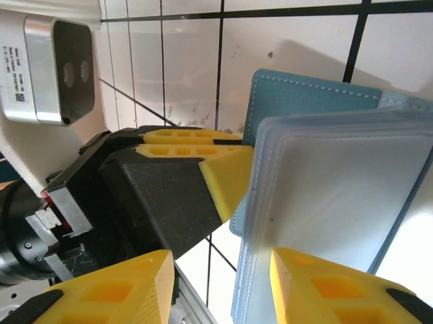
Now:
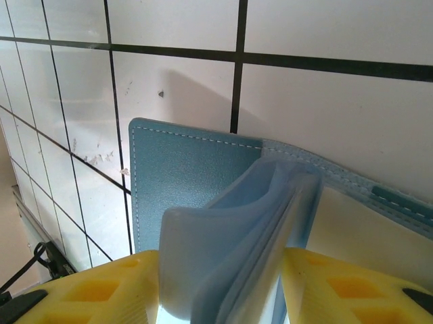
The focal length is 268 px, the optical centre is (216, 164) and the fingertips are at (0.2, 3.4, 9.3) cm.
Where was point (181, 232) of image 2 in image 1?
[301, 160]
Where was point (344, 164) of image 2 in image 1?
out of view
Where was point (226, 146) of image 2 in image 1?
[343, 96]
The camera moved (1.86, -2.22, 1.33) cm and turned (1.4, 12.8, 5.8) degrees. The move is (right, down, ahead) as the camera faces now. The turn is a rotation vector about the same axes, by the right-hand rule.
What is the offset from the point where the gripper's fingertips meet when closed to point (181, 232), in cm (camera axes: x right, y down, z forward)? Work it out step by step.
Match in image 1: (301, 160)
Lens distortion: small
Corrected for the turn = (301, 160) rotated by (-1.4, -12.8, -5.8) degrees = (238, 161)
Parallax in y = 161 - 232 = -71 px
Pixels from centre = 161 - 164 = -3 px
Depth = (focal length · move down - pixels from centre · move ahead) / parallax = (268 · (-2.22) - (-3) · 1.33) / (-71) = (-594.96 - (-3.99)) / (-71) = -590.97 / (-71) = 8.3 cm
Right of the camera = (x - centre x) · depth / focal length = (181 - 216) · 8.3 / 268 = -1.1 cm
Down from the camera = (y - centre y) · depth / focal length = (232 - 164) · 8.3 / 268 = 2.1 cm
Offset = (right, down, depth) - fingertips = (-1.1, 2.1, 8.3) - (0.2, 3.4, 9.3) = (-1.3, -1.3, -1.0) cm
Would the fingertips close on that exact spot? maybe
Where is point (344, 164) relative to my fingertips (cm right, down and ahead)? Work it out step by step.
Match in image 1: out of view, so can't triangulate
Estimated depth ≈ 8.8 cm
Right of the camera = (x - centre x) · depth / focal length = (344 - 216) · 8.8 / 268 = 4.2 cm
Down from the camera = (y - centre y) · depth / focal length = (164 - 164) · 8.8 / 268 = 0.0 cm
Offset = (right, down, depth) - fingertips = (4.2, 0.0, 8.8) - (0.2, 3.4, 9.3) = (4.0, -3.4, -0.5) cm
Would the fingertips close on that exact spot? no
